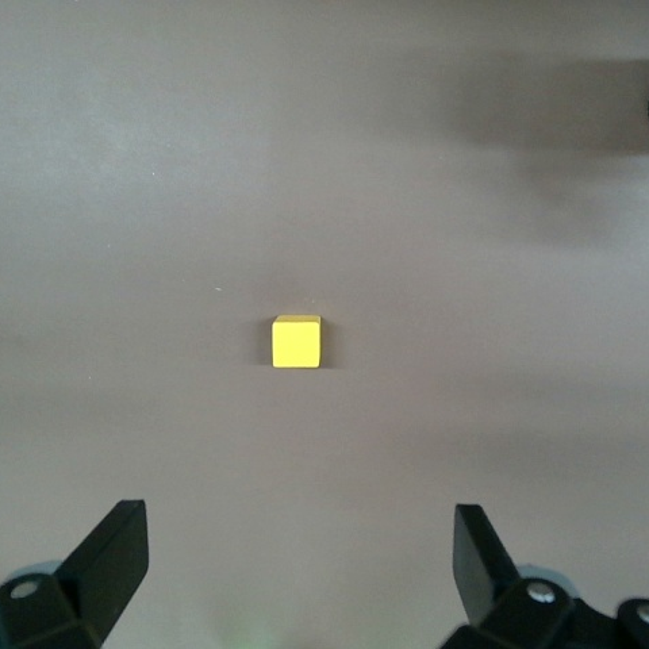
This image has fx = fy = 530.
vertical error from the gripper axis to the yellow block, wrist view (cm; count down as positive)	-0.9
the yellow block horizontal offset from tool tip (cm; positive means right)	-3.1
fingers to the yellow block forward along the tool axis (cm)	39.4
